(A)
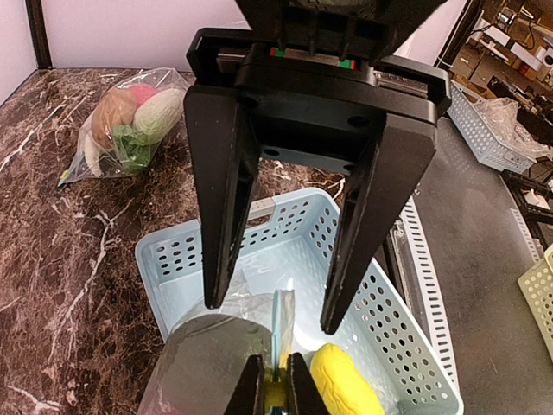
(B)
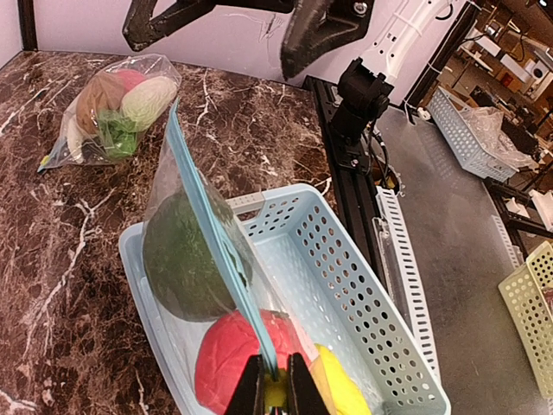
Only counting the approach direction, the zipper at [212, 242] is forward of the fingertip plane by 2.7 cm.
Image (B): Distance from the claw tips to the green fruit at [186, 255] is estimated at 7.0 cm.
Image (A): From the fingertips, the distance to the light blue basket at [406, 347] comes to 23.1 cm.
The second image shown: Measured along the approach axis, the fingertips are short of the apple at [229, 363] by 2.0 cm.
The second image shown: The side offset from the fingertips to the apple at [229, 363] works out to 2.1 cm to the left.
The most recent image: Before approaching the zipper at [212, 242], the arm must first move 2.3 cm to the left and 3.4 cm up.
